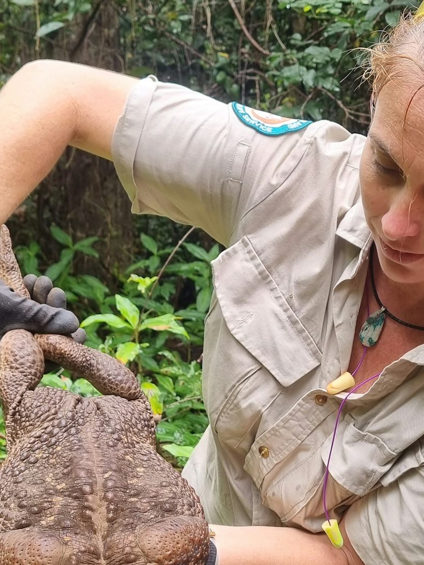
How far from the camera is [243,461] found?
7.30ft

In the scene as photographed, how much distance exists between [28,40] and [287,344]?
159 inches

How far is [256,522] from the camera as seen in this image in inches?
88.0

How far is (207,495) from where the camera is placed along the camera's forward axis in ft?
7.99

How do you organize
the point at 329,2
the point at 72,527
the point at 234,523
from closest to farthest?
the point at 72,527 < the point at 234,523 < the point at 329,2

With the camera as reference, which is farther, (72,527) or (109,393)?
(109,393)

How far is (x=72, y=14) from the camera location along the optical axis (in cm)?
503

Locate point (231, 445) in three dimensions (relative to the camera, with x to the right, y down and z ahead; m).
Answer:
(0.05, 0.43, 2.19)

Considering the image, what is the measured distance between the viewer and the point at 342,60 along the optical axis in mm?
5280

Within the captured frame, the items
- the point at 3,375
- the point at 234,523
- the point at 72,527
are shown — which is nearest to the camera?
the point at 72,527

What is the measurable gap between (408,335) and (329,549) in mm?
558

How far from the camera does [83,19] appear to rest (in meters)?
5.57

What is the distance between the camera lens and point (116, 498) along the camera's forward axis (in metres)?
1.56

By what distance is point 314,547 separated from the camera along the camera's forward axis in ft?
6.40

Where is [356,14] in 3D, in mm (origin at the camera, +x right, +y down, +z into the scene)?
(920, -1693, 5315)

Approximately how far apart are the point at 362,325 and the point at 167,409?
85.8 inches

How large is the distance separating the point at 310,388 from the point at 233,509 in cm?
48

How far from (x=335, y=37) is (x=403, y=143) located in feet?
13.3

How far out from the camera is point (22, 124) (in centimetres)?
204

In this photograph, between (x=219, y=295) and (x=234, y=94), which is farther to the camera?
(x=234, y=94)

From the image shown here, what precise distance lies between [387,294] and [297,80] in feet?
10.9

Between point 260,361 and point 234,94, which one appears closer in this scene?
point 260,361

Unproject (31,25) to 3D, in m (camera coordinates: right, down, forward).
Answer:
(-1.14, -1.63, 5.46)
